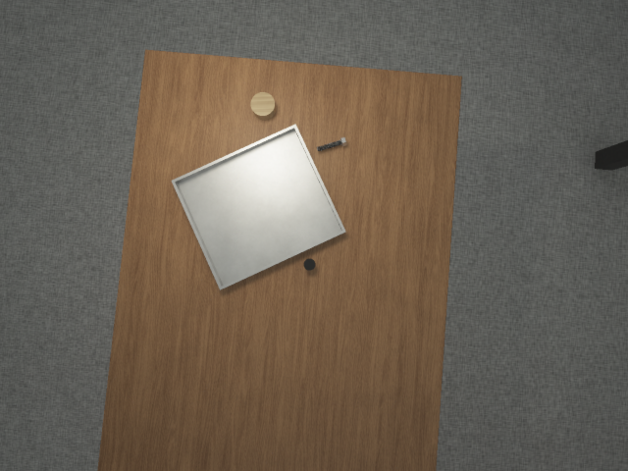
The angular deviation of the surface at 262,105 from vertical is 90 deg.
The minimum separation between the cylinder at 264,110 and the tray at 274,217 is 4.4 centimeters.
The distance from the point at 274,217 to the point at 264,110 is 24.3 centimeters.
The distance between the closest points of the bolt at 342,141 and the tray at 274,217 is 2.1 centimeters.
